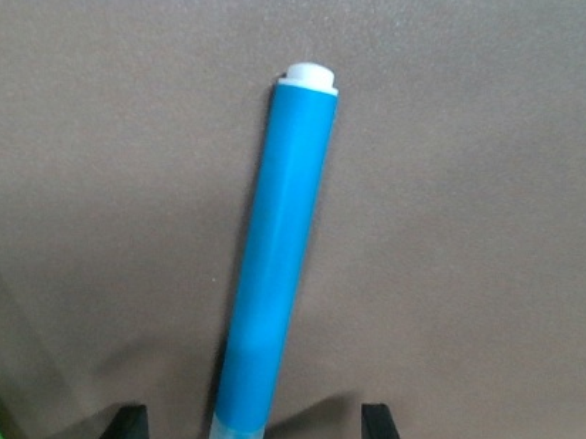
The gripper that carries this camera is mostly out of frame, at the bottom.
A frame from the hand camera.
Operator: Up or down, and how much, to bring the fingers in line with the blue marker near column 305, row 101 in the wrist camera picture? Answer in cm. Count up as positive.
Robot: 9.3
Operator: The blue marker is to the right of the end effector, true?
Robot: Yes.
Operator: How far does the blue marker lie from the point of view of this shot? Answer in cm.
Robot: 13.2
